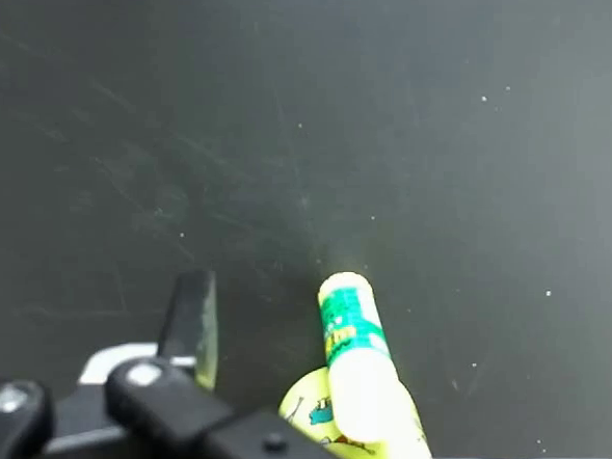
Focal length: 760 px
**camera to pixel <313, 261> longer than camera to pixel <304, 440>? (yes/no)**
yes

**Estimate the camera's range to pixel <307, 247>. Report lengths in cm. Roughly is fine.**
Pixel <307, 247> sits about 42 centimetres away.

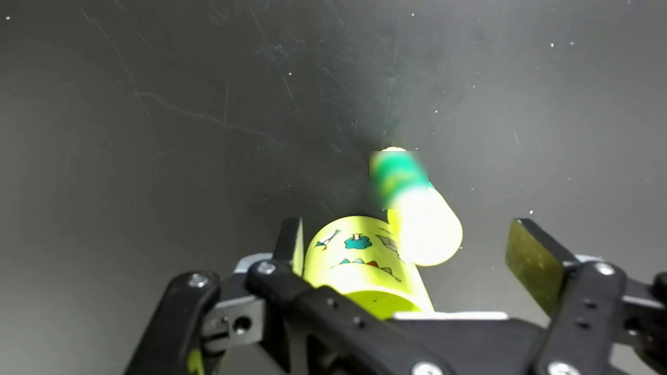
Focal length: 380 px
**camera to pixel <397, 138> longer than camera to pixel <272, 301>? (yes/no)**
yes

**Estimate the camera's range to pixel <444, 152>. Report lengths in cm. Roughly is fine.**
Pixel <444, 152> sits about 28 centimetres away.

